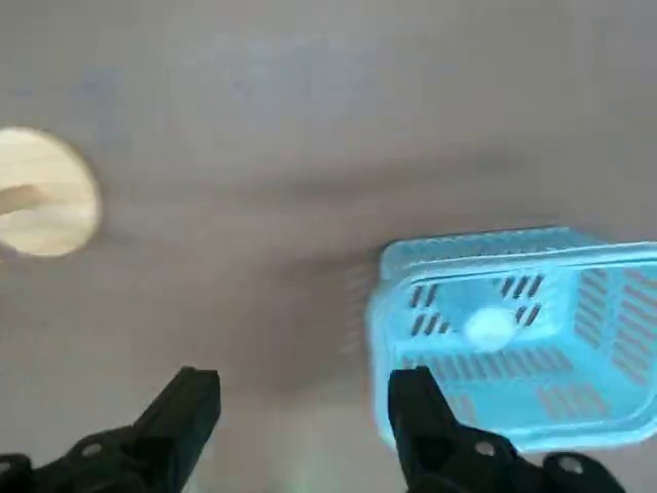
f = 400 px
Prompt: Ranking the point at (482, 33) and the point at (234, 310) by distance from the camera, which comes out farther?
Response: point at (234, 310)

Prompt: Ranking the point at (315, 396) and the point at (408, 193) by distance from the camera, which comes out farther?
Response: point at (315, 396)

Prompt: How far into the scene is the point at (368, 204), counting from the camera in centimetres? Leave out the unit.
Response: 45.9

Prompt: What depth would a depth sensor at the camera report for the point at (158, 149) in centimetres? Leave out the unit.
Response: 43.9

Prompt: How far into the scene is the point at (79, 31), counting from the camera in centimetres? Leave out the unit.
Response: 40.1

